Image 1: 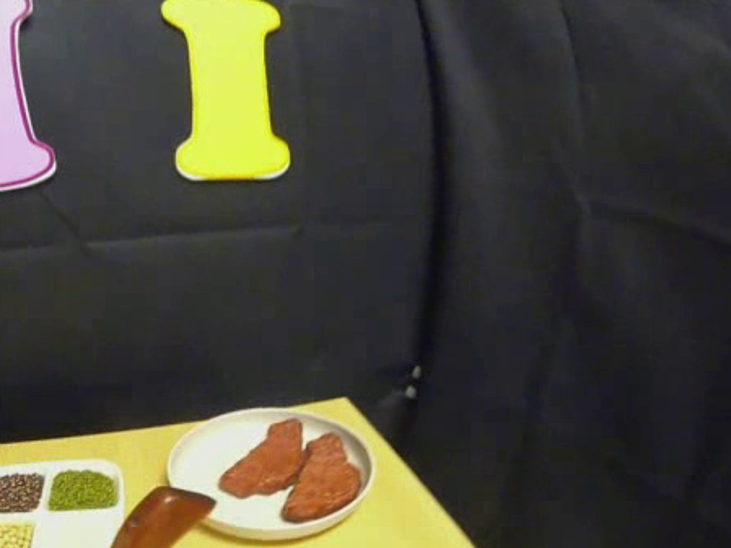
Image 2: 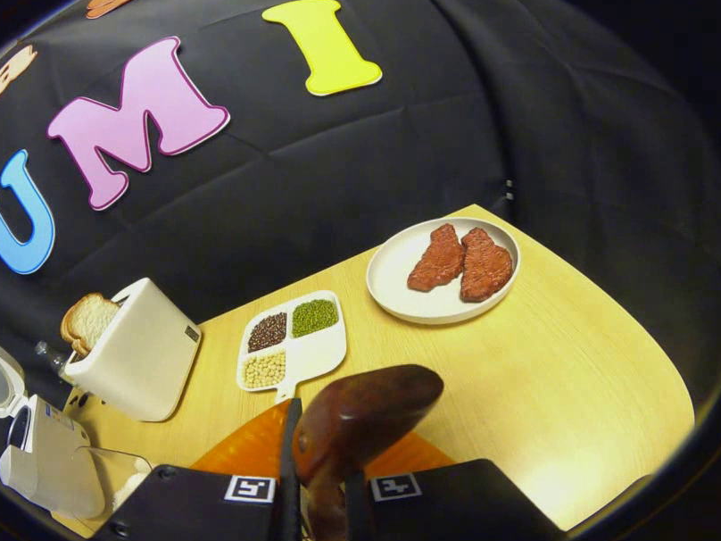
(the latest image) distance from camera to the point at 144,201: 432 millimeters
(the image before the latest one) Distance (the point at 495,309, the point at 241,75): 550 millimeters
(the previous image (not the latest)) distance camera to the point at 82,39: 542 millimeters
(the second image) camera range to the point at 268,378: 317 millimeters
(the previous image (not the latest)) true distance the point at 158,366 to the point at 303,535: 378 millimeters
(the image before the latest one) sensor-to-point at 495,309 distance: 855 millimeters
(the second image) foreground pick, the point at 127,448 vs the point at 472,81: The point at 127,448
